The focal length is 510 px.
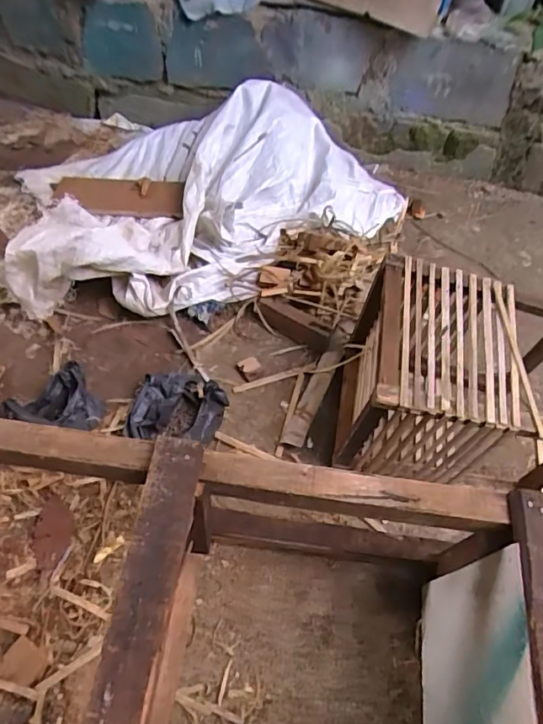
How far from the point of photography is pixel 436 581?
79.8cm

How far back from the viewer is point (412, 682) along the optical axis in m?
0.800

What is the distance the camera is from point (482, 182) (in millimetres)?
1606

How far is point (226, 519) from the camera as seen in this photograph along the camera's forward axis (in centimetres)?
84.3

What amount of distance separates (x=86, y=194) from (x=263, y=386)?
0.754m

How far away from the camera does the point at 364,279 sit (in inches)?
50.09

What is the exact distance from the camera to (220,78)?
1496mm

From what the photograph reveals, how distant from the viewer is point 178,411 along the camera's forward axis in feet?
3.428

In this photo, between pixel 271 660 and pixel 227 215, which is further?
pixel 227 215

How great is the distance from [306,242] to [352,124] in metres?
0.556

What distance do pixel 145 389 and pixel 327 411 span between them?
380 mm

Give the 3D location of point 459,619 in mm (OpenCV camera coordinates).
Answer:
(269, 369, 724)

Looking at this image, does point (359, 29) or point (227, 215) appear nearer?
point (227, 215)

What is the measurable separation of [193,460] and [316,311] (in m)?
0.684

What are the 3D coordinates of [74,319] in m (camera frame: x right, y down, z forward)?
(-0.452, -0.098, 1.168)

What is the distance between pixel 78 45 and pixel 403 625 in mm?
1611

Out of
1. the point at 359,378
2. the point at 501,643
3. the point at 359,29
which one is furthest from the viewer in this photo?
the point at 359,29

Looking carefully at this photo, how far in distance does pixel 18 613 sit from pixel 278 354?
2.290 ft

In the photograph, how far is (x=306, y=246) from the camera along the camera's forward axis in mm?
1238

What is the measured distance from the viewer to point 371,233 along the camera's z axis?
1.327 m

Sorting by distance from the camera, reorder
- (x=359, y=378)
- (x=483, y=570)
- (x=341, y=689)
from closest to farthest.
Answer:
(x=483, y=570) < (x=341, y=689) < (x=359, y=378)

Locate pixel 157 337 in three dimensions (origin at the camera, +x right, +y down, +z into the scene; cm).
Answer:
(-26.2, -5.7, 116.4)
